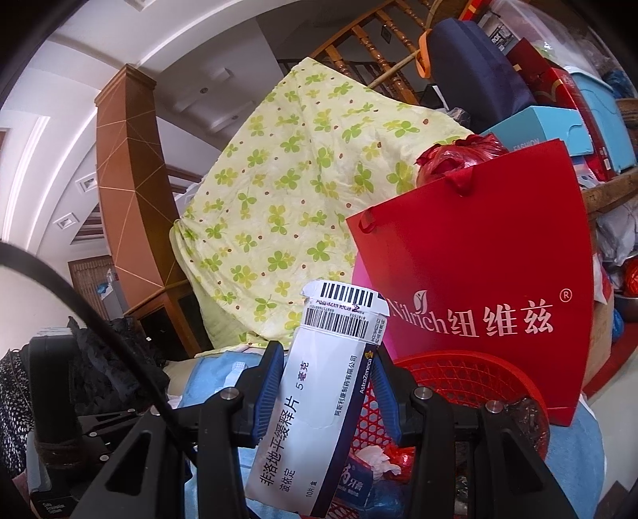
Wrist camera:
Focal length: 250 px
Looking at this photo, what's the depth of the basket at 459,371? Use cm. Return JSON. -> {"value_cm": 23.9}
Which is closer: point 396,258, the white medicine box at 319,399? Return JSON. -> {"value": "white medicine box at 319,399"}
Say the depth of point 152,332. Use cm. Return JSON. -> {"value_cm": 110.0}
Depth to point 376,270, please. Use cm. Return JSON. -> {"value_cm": 35.7}
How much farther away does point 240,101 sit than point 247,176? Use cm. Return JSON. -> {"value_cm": 133.9}
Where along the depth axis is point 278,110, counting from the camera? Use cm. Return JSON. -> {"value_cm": 104.2}
